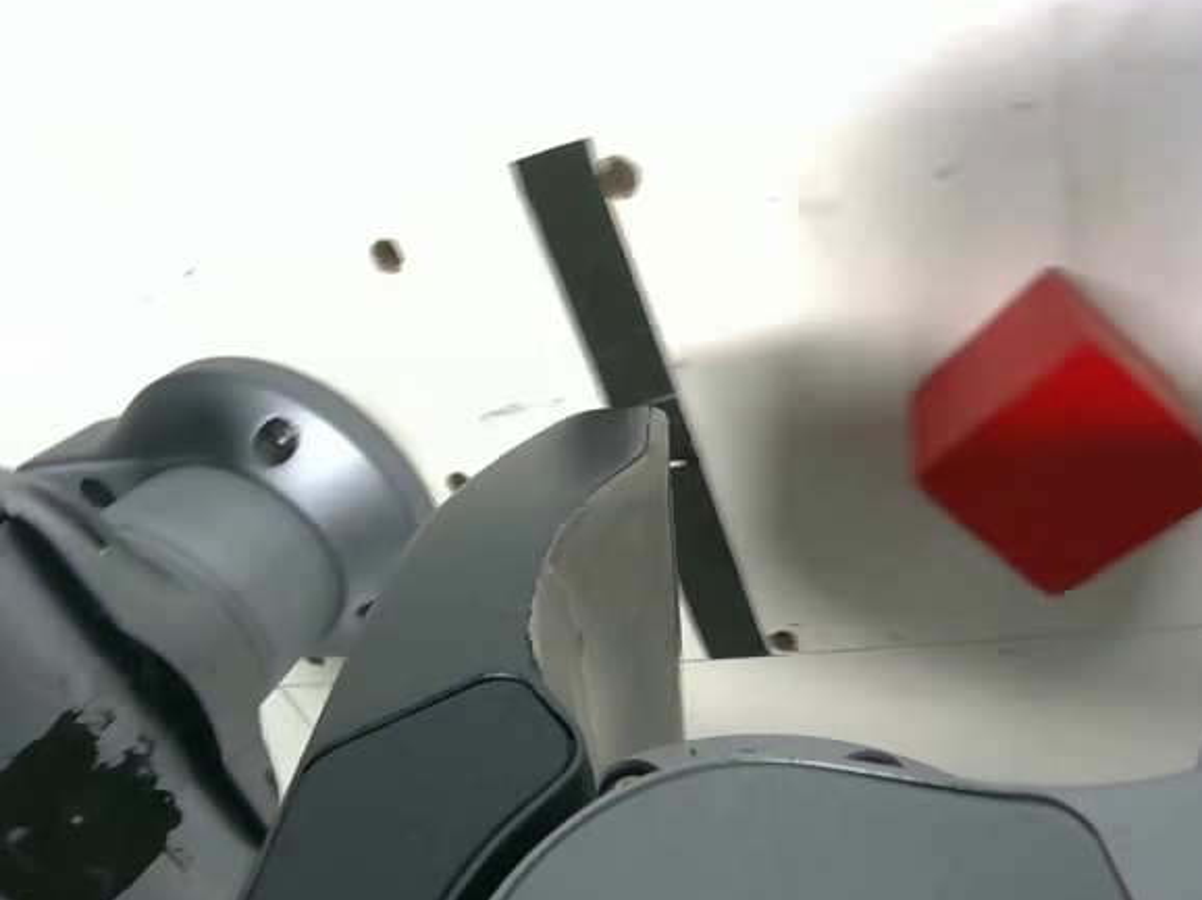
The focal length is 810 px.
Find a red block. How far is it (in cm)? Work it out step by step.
Pixel: (1061, 443)
Edge pixels: (967, 346), (1143, 541)
Apparent size = √((1143 − 967)² + (541 − 346)²) = 263 px
True size ≈ 5.1 cm
Depth = focal length × true size / apparent size = 810 × 5.1 / 263 = 15.7 cm
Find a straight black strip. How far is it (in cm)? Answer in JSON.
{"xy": [556, 179], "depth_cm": 18.0}
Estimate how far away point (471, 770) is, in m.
0.067
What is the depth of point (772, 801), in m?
0.058
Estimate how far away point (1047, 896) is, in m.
0.050
